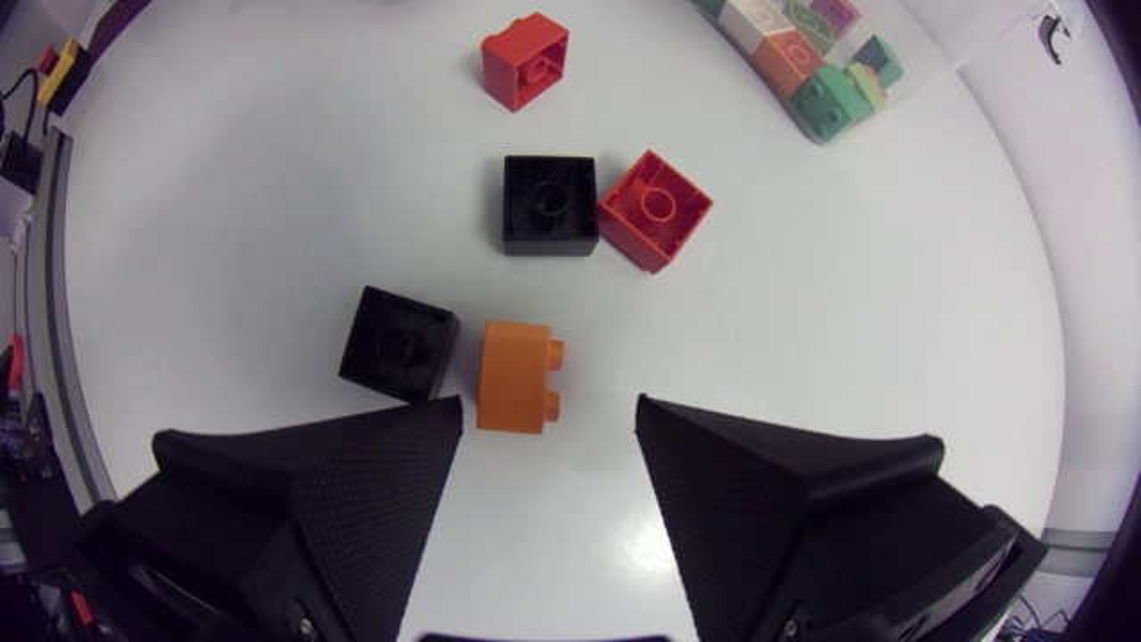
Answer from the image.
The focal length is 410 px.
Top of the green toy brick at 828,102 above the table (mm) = 37
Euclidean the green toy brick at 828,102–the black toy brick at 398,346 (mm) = 221
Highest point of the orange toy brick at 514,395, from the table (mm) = 30
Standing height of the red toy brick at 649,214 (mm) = 23
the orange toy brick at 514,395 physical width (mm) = 19
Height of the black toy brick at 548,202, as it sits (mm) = 23
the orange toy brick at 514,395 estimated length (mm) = 31
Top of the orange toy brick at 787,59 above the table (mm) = 30
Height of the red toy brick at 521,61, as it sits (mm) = 31
